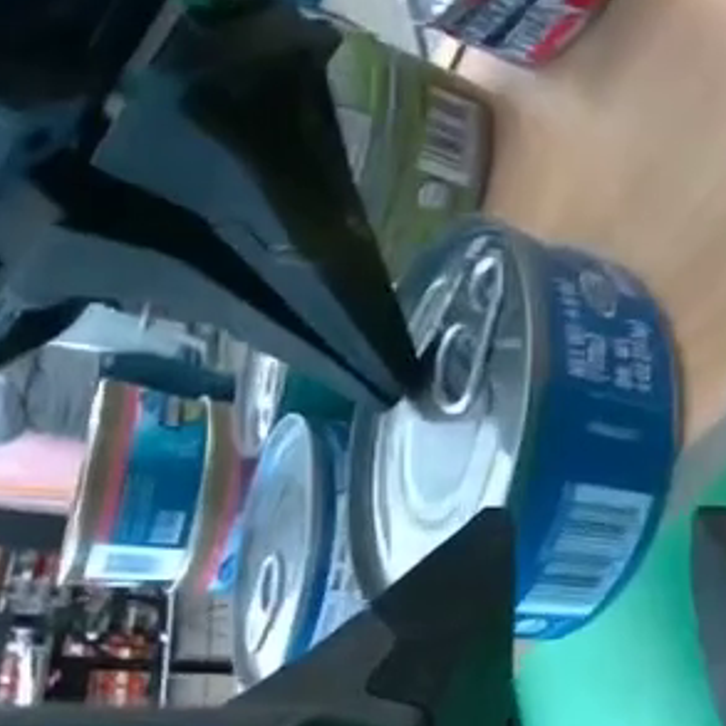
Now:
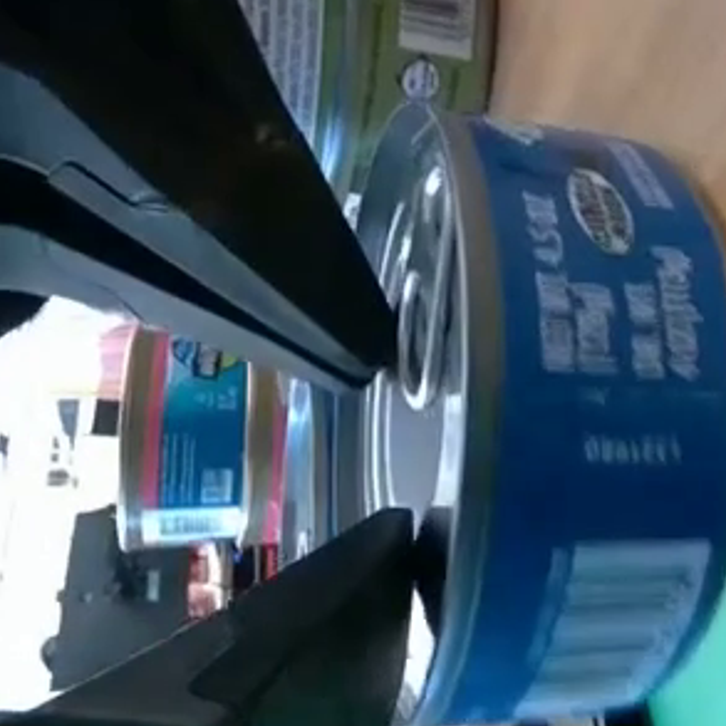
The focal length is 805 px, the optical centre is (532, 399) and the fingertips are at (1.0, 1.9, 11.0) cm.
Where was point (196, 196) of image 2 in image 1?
[319, 247]
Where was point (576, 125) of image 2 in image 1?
[563, 241]
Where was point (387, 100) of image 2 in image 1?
[407, 205]
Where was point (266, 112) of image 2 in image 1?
[354, 208]
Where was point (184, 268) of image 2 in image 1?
[289, 302]
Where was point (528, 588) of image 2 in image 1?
[548, 506]
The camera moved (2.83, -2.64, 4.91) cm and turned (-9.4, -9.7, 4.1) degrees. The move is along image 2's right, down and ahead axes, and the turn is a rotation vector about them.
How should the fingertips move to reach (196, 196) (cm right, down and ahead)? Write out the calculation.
Same point in image 1: (319, 247)
Lens distortion: small
With the camera's turn undone = (319, 247) rotated by (9.4, 9.7, -4.1) degrees = (439, 123)
Shift in x = 439 - 196 = 243 px
Pixels from centre = 439 - 532 = -93 px
Depth = (focal length * move right - pixels from centre * move ahead) / shift = (805 * 2.83 - (-93) * 4.91) / 243 = (2278.15 - (-456.63)) / 243 = 2734.78 / 243 = 11.3 cm
Right of the camera = (x - centre x) * depth / focal length = (196 - 532) * 11.3 / 805 = -4.7 cm
Down from the camera = (y - centre y) * depth / focal length = (196 - 399) * 11.3 / 805 = -2.8 cm
Offset = (right, down, depth) - fingertips = (-4.7, -2.8, 11.3) - (1.0, 1.9, 11.0) = (-5.7, -4.7, 0.3) cm
Would closing now pinch that exact spot? no
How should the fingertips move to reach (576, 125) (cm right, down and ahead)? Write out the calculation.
Same point in image 1: (563, 241)
Lens distortion: small
With the camera's turn undone = (563, 241) rotated by (9.4, 9.7, -4.1) degrees = (690, 86)
Shift in x = 690 - 576 = 114 px
Pixels from centre = 690 - 532 = 158 px
Depth = (focal length * move right - pixels from centre * move ahead) / shift = (805 * 2.83 - 158 * 4.91) / 114 = (2278.15 - 775.78) / 114 = 1502.37 / 114 = 13.2 cm
Right of the camera = (x - centre x) * depth / focal length = (576 - 532) * 13.2 / 805 = 0.7 cm
Down from the camera = (y - centre y) * depth / focal length = (125 - 399) * 13.2 / 805 = -4.5 cm
Offset = (right, down, depth) - fingertips = (0.7, -4.5, 13.2) - (1.0, 1.9, 11.0) = (-0.3, -6.4, 2.2) cm
Would closing now pinch that exact spot? no
